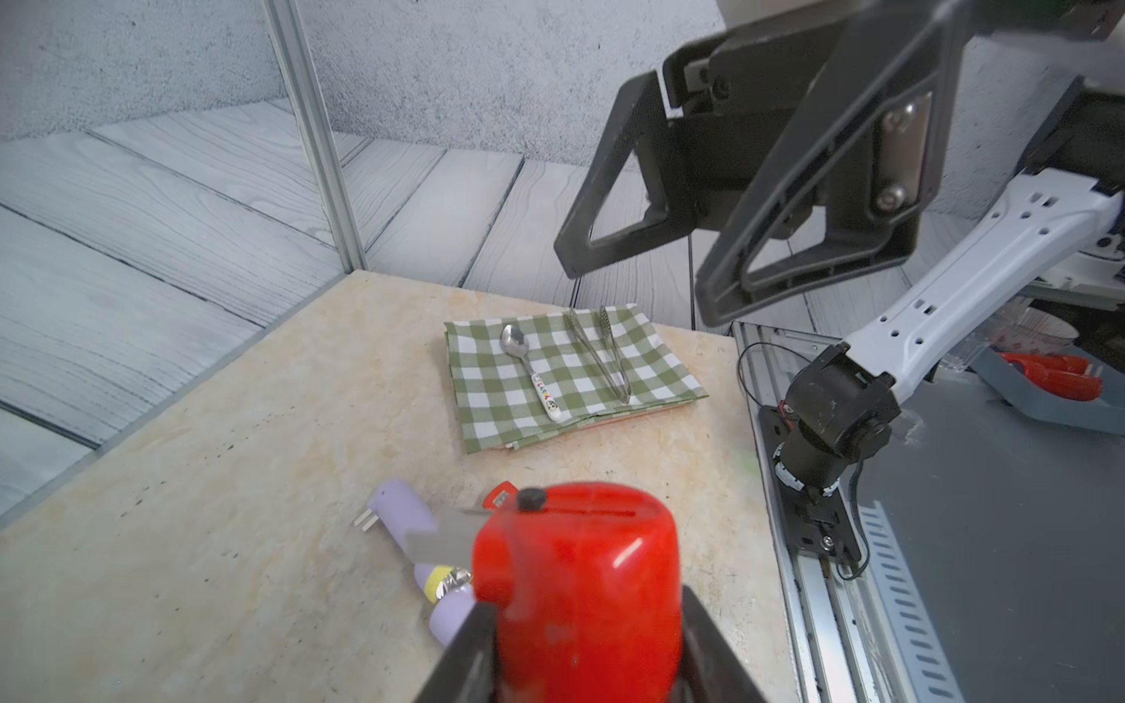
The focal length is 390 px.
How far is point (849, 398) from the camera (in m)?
0.345
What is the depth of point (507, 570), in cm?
7.0
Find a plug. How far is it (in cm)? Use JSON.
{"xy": [441, 535], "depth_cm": 33.1}
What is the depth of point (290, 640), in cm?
29.8
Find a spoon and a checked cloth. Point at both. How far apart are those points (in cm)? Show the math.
Spoon: at (529, 365), depth ≈ 52.5 cm
Checked cloth: at (487, 413), depth ≈ 46.1 cm
Gap in the image plane ≈ 6.9 cm
Depth gap = 52.5 - 46.1 = 6.4 cm
Distance = sqrt(gap in the image plane^2 + depth gap^2) = sqrt(6.9^2 + 6.4^2) = 9.4 cm
